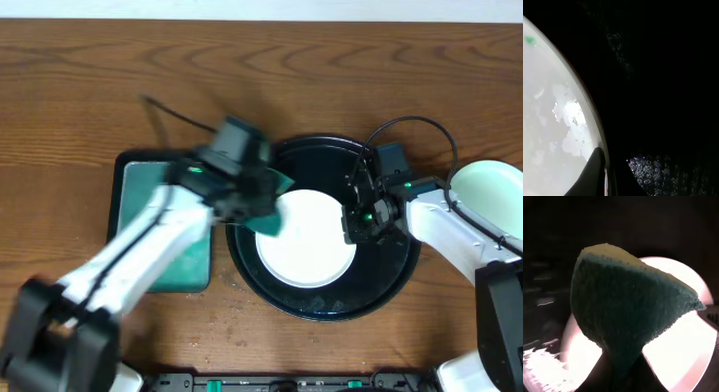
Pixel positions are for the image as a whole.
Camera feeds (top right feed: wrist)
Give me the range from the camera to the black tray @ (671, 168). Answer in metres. 0.094 m.
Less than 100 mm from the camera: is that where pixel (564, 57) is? Yes.
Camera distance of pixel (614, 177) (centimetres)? 7.1 cm.
